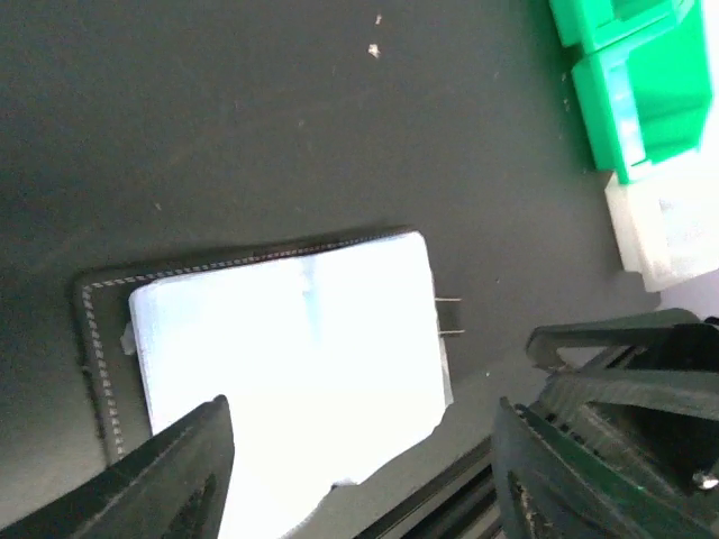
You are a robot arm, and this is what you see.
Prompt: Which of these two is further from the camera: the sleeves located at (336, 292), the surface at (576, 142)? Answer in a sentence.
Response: Between the sleeves located at (336, 292) and the surface at (576, 142), the greater distance from the camera belongs to the surface at (576, 142).

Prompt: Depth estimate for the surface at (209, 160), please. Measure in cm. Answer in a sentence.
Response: Along the camera's viewing axis, the surface at (209, 160) is 15.7 cm out.

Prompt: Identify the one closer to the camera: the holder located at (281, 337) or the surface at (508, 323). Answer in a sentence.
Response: From the camera's viewpoint, the closer of the holder located at (281, 337) and the surface at (508, 323) is the holder located at (281, 337).

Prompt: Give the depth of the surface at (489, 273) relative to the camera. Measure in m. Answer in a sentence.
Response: Measured from the camera, the surface at (489, 273) is 0.281 m away.

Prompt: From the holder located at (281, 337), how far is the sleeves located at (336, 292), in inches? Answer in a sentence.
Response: The real-world distance between the holder located at (281, 337) and the sleeves located at (336, 292) is approximately 1.2 in.

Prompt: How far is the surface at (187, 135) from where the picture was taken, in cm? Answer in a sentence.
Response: The range from the camera to the surface at (187, 135) is 15.2 cm.

